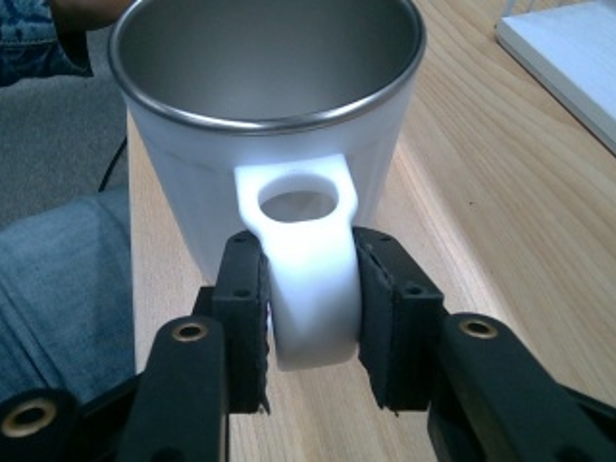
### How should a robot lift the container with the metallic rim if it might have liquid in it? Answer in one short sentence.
Grip it firmly by the handle and keep it upright while lifting slowly.

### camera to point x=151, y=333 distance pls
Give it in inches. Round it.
I'd estimate 7 in.

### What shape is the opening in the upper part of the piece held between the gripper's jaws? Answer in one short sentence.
The opening is oval.

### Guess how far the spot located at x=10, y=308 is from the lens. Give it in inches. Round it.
Maybe 10 in.

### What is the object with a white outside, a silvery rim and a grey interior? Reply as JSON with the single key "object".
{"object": "mug"}

